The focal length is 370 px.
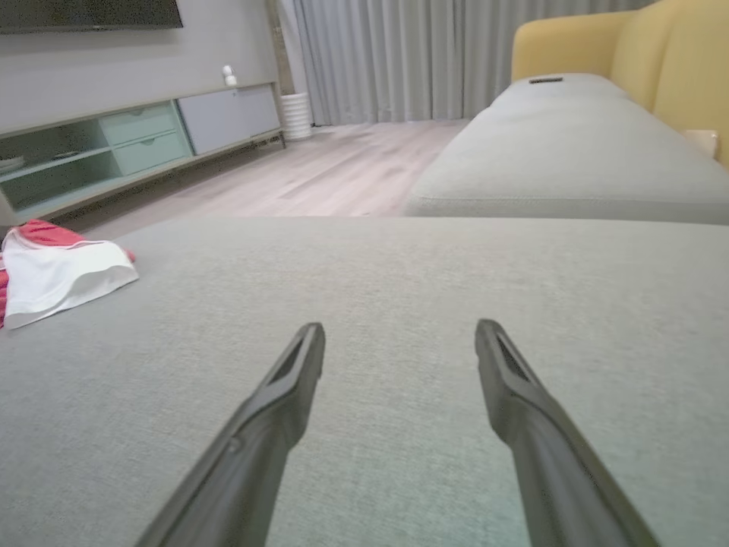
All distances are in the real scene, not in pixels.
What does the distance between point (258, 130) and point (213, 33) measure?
799mm

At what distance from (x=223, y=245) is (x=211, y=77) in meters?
3.088

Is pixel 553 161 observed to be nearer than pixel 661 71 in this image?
Yes

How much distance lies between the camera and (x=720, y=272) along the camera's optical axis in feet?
0.842

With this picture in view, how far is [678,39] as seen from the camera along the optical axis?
1075mm

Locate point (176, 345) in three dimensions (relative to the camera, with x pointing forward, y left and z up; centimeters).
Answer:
(28.5, 13.9, -5.4)

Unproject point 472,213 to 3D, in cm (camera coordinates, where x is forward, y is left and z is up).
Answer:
(62.4, -18.1, 9.9)

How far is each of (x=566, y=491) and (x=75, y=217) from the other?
2.698 meters

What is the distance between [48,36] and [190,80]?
0.913 metres

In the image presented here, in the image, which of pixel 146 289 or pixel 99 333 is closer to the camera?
pixel 99 333

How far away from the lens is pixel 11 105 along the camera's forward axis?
192.2cm

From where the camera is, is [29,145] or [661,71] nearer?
[661,71]

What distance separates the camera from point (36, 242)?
1.442 ft

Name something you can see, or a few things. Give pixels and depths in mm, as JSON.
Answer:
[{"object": "garment", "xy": [23, 282], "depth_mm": 381}]

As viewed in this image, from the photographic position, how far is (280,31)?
130.68 inches

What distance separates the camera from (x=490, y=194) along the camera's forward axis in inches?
24.18

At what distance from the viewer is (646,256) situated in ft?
0.953

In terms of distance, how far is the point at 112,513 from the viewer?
0.186 meters
